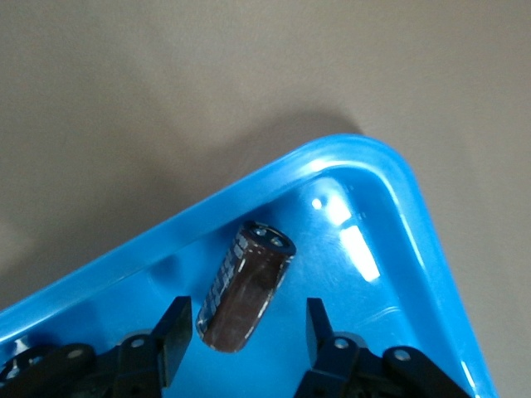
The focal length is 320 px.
A grasp on the capacitor requires a jaw opening of about 2.8 cm.
The distance from the camera to the capacitor is 14.0 cm.
At full length, the capacitor measures close to 6.4 cm.
